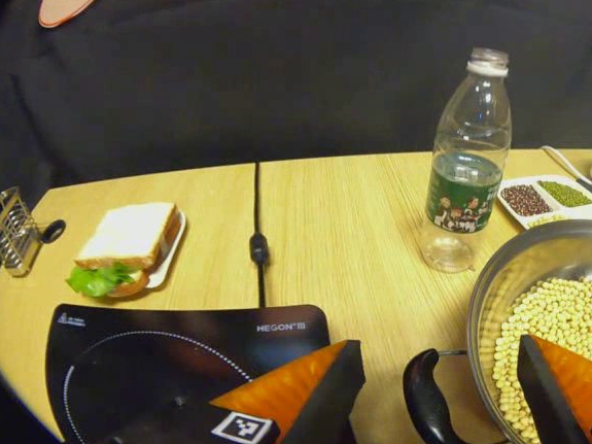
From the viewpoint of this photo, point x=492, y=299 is 18.0 cm away.
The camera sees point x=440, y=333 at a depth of 22.1 cm.
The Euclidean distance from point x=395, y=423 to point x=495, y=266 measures 13.8 cm.
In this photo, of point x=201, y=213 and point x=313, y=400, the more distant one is point x=201, y=213.
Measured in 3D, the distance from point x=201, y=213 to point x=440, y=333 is 29.3 cm.
